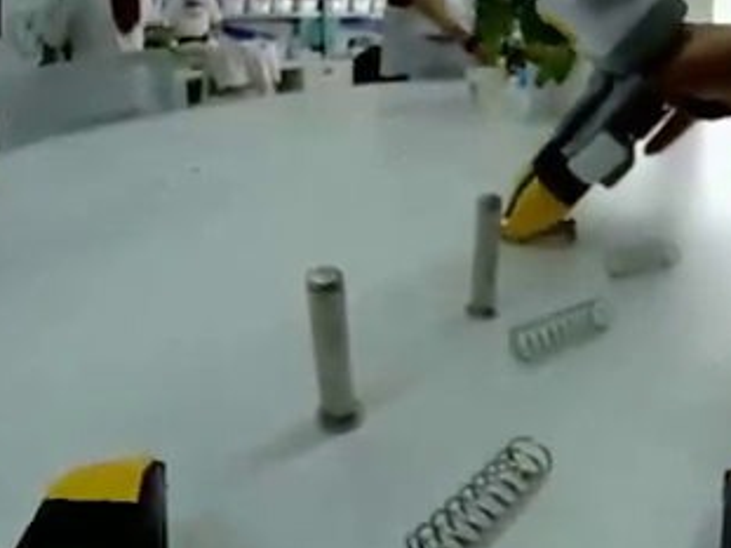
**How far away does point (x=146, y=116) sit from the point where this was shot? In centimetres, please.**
Depth: 106.6 centimetres.

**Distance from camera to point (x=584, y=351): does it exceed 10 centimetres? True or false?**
True

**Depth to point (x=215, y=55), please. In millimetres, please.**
2719 millimetres from the camera.

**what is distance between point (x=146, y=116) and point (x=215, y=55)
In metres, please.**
Approximately 1.941 metres.

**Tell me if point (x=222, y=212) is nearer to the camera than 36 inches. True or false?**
True

